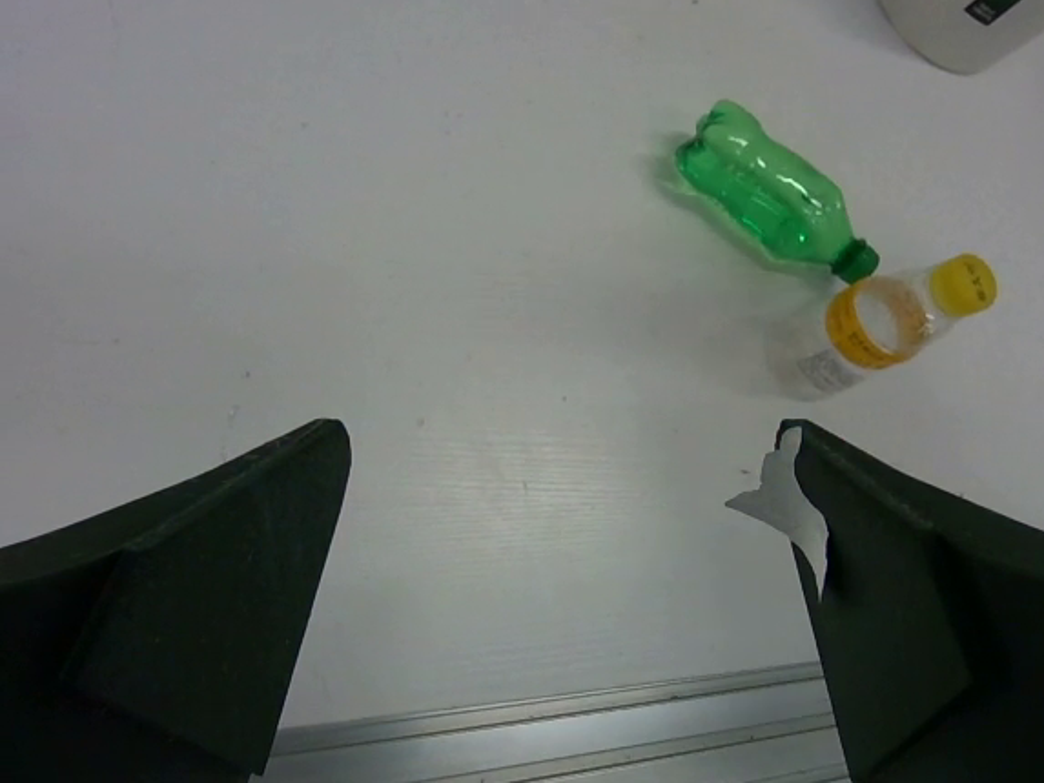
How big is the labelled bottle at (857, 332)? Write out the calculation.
Real size ≈ 14.6 cm
Endpoints: (772, 373), (990, 271)
Apparent size = √((990 − 772)² + (373 − 271)²) = 241 px
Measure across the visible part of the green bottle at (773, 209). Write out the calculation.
Real size ≈ 6.1 cm
Endpoints: (748, 238), (812, 168)
Apparent size = √((812 − 748)² + (238 − 168)²) = 95 px
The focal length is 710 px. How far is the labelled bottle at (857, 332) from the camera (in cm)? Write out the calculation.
Distance from the camera = focal length × real size ÷ apparent size = 710 × 14.6 ÷ 241 = 43.0 cm
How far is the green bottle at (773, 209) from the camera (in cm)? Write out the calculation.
Distance from the camera = focal length × real size ÷ apparent size = 710 × 6.1 ÷ 95 = 45.6 cm
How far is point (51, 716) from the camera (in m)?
0.07
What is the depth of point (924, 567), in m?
0.08
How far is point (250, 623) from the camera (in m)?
0.11
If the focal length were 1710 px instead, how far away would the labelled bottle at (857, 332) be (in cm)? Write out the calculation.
Distance from the camera = focal length × real size ÷ apparent size = 1710 × 14.6 ÷ 241 = 103.6 cm
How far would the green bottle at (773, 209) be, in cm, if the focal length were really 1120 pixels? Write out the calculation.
Distance from the camera = focal length × real size ÷ apparent size = 1120 × 6.1 ÷ 95 = 71.9 cm
